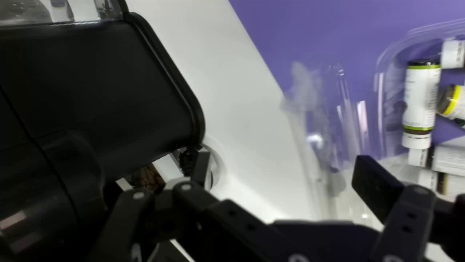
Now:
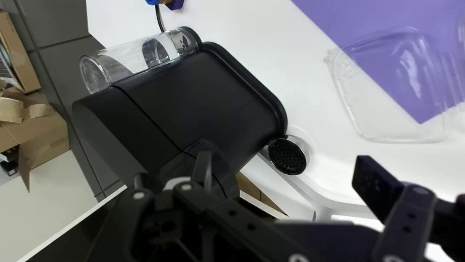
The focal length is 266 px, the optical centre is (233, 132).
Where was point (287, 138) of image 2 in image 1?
[200, 150]
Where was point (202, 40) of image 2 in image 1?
[129, 10]
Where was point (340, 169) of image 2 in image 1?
[250, 197]
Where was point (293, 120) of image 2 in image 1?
[211, 131]
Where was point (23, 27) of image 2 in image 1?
out of view
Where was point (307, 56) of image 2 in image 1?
[232, 59]
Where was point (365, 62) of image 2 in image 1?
[288, 84]
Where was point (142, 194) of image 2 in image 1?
on the gripper
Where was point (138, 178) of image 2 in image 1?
out of view
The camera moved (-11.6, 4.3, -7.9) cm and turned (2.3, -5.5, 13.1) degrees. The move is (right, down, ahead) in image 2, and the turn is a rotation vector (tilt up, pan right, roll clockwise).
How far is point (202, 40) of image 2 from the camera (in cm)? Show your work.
Match in image 1: (129, 10)
Lens distortion: small
Corrected for the turn = (129, 10) rotated by (-2.3, 5.5, -13.1) degrees = (136, 49)
Parallax in x = 136 - 202 = -66 px
Pixels from centre = 136 - 233 = -97 px
Depth = (focal length * move right - pixels from centre * move ahead) / parallax = (266 * (-11.6) - (-97) * (-7.9)) / (-66) = (-3085.6 - 766.3) / (-66) = -3851.9 / (-66) = 58.4 cm
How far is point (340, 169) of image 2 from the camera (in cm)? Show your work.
Match in image 1: (250, 197)
Lens distortion: small
Corrected for the turn = (250, 197) rotated by (-2.3, 5.5, -13.1) degrees = (292, 201)
Parallax in x = 292 - 340 = -48 px
Pixels from centre = 292 - 233 = 59 px
Depth = (focal length * move right - pixels from centre * move ahead) / parallax = (266 * (-11.6) - 59 * (-7.9)) / (-48) = (-3085.6 - (-466.1)) / (-48) = -2619.5 / (-48) = 54.6 cm
